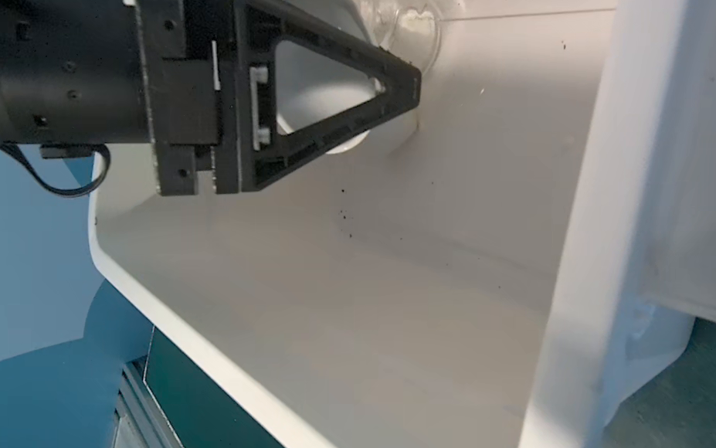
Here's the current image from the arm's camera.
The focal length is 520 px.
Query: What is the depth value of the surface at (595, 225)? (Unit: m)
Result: It's roughly 0.093 metres from the lens.
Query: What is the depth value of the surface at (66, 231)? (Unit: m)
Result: It's roughly 0.673 metres from the lens.
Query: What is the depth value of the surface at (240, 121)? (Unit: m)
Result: It's roughly 0.179 metres from the lens.
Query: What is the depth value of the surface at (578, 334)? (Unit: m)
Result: It's roughly 0.095 metres from the lens.
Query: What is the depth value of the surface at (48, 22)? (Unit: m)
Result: It's roughly 0.176 metres from the lens.
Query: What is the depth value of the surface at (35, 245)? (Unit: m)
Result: It's roughly 0.660 metres from the lens.
